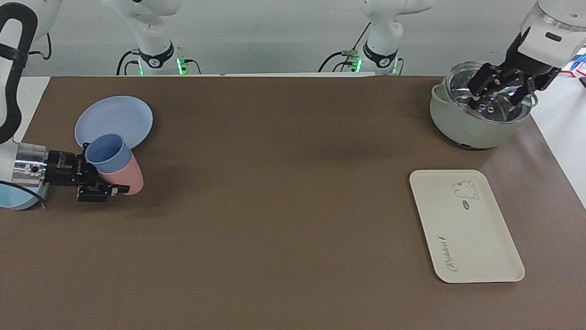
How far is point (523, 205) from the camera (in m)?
0.981
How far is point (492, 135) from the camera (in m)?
1.001
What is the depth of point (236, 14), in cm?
176.0
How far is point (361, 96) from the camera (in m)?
1.205
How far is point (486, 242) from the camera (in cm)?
91.2
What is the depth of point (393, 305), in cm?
82.4
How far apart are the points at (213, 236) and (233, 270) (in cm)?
10.1
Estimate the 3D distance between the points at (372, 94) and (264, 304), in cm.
74.7
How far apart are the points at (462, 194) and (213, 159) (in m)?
0.701
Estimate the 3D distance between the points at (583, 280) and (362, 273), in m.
0.535
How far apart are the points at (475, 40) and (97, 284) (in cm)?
205.9
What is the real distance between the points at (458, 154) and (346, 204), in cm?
39.2
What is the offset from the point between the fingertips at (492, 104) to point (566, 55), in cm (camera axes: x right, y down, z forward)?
-1.8, -4.7, -20.4
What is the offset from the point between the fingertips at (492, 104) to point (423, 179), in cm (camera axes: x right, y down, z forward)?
-1.5, 17.6, 28.8
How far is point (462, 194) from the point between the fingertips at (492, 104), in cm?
35.2
